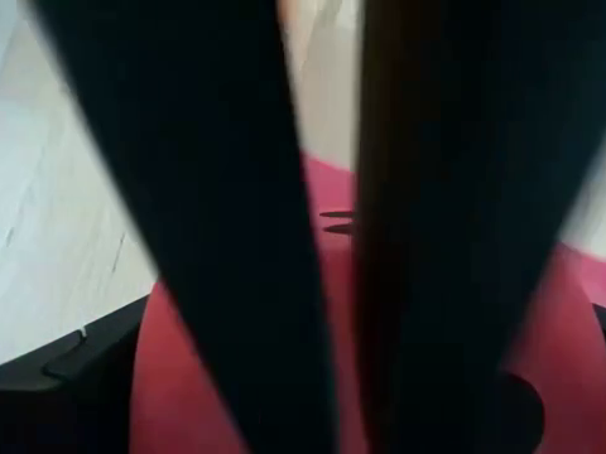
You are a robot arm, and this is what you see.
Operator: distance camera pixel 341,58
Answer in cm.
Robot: Pixel 341,58 sits about 26.2 cm away.
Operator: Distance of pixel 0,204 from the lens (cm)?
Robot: 24.7 cm or so.
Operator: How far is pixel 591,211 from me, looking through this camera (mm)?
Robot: Approximately 239 mm.
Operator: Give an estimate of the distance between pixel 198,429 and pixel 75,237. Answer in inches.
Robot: Roughly 8.4 in in a straight line.
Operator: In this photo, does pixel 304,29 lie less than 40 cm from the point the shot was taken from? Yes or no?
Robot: Yes.
